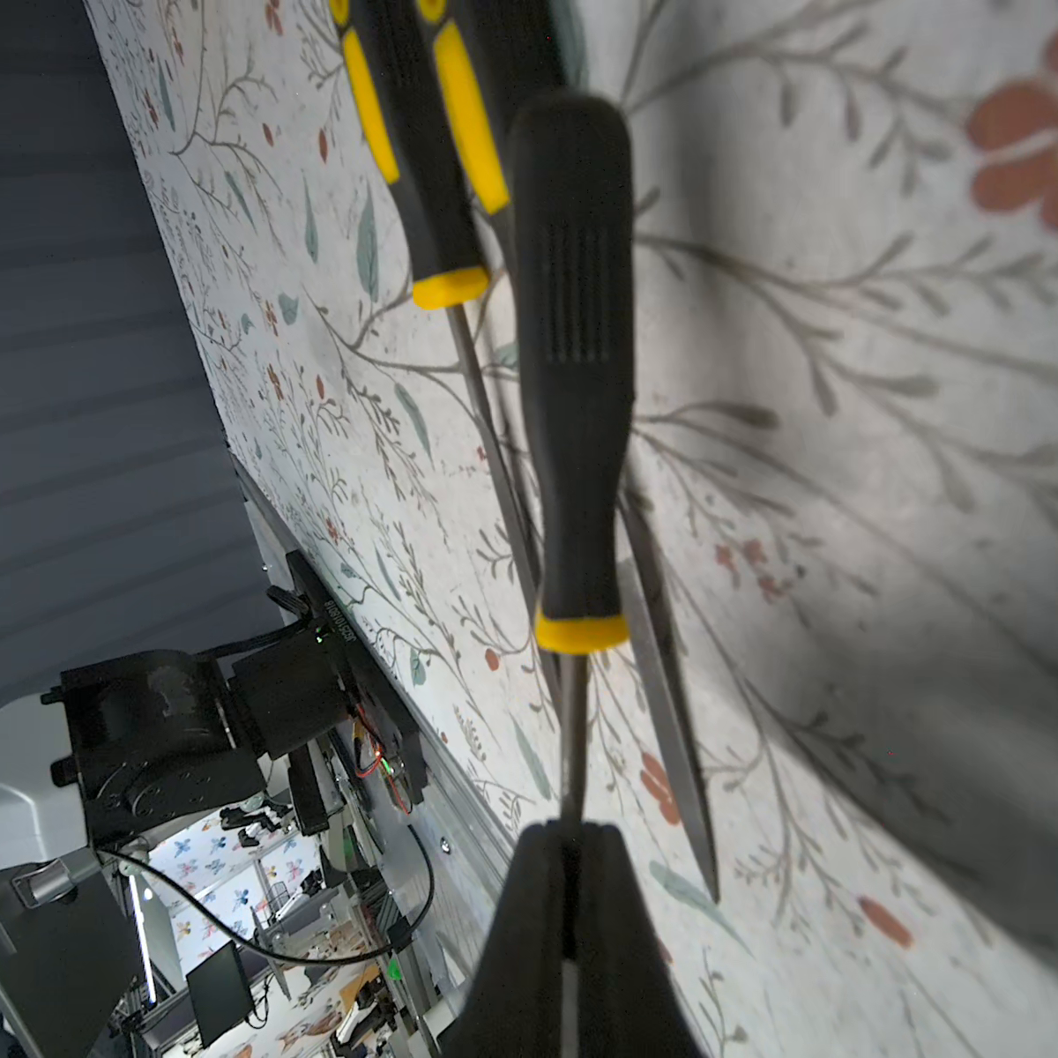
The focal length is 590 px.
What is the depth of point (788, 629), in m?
0.09
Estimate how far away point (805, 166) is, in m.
0.07
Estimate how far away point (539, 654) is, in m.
0.16
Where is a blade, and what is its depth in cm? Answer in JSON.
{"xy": [647, 614], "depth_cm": 11.0}
